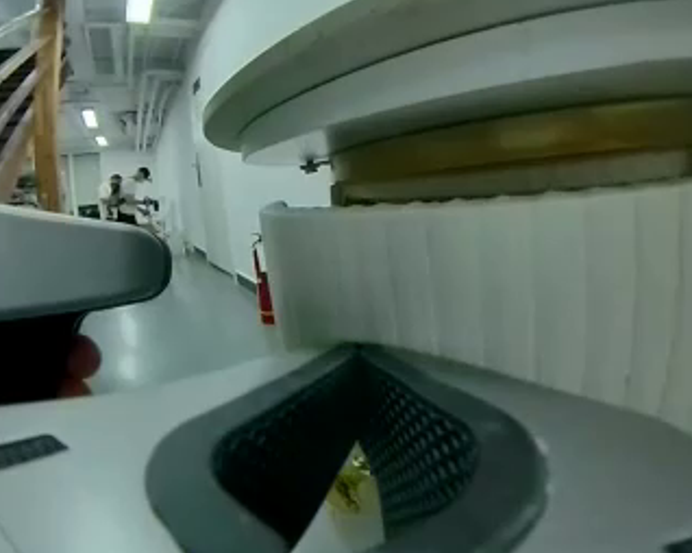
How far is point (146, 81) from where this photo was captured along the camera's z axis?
340.9cm

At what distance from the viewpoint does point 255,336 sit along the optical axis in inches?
70.00

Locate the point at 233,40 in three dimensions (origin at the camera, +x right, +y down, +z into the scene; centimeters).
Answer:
(-79.7, -154.0, 179.1)

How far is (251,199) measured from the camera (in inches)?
79.26

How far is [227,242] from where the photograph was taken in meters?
2.73

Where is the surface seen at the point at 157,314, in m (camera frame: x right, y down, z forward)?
(-1.294, 0.307, 2.191)

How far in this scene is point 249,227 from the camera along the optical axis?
216.7 cm

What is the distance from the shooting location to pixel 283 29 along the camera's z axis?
1.25 meters

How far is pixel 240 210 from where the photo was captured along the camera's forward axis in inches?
88.84

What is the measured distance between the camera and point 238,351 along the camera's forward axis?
1.65 meters

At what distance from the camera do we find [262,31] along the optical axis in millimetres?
1426

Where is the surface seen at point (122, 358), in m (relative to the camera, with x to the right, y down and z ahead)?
(-1.144, 0.469, 1.591)
